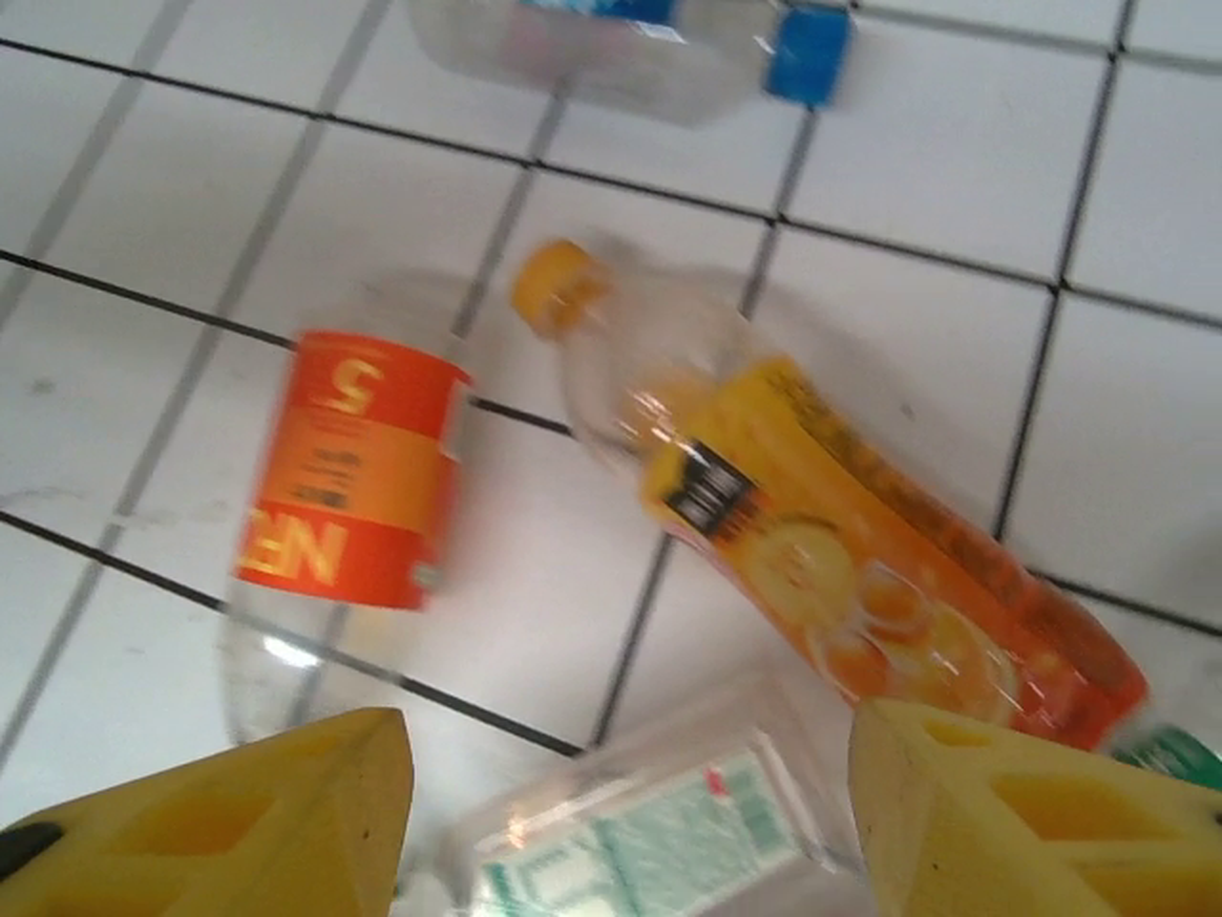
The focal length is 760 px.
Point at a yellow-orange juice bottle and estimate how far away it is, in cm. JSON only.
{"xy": [898, 597], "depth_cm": 18.1}
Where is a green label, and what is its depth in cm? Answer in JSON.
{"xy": [1169, 753], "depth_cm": 18.6}
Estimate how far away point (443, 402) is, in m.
0.23
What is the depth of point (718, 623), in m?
0.24
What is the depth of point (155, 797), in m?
0.07
